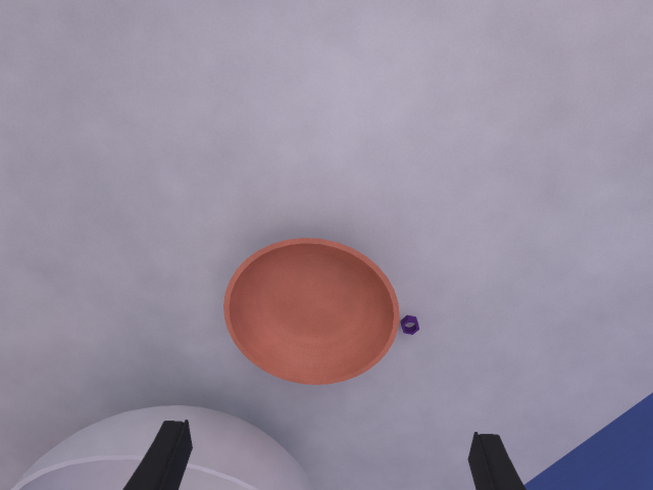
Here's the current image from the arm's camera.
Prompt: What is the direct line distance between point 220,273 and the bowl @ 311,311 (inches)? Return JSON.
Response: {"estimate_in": 2.2}

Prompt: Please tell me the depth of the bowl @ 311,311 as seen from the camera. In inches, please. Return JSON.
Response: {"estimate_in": 10.6}

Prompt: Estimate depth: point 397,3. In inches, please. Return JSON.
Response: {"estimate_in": 7.9}

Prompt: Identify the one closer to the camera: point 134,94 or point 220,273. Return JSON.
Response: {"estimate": "point 134,94"}

